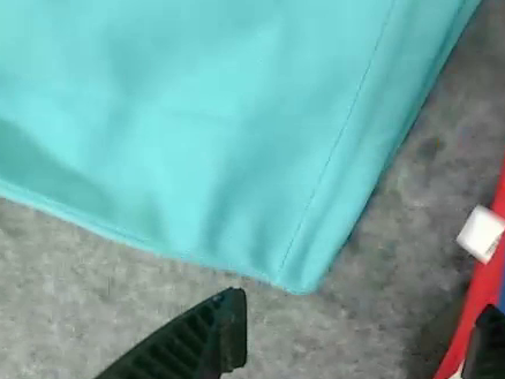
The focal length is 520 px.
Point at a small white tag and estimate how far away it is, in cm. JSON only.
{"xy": [477, 233], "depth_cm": 18.2}
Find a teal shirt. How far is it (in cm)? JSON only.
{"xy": [159, 82], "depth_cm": 16.5}
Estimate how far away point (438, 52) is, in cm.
15.3
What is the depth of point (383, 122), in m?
0.165
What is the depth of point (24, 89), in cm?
16.7
